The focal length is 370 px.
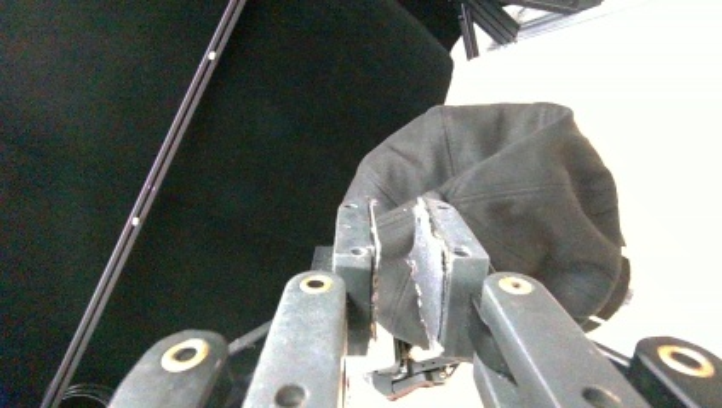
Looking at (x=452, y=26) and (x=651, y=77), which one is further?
(x=452, y=26)

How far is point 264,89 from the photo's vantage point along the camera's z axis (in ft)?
4.01

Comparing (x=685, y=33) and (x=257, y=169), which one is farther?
(x=257, y=169)

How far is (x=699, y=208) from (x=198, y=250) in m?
1.23

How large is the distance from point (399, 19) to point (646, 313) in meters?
1.31

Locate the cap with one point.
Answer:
(513,194)

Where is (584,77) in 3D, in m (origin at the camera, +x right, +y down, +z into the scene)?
(0.305, -0.172, 0.499)

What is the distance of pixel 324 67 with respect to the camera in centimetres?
129.3

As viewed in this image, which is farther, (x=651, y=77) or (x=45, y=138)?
(x=45, y=138)

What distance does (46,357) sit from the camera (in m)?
1.08

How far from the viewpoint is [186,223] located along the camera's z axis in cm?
118.7

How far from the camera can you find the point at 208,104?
1.15 meters

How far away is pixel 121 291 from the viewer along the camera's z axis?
3.748ft

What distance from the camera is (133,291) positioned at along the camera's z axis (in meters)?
1.16

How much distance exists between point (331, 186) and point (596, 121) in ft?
3.28

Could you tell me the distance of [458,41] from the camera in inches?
68.17

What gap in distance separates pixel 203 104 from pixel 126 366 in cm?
88.1

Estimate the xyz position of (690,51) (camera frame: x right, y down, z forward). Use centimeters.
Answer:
(35.7, -16.5, 39.9)
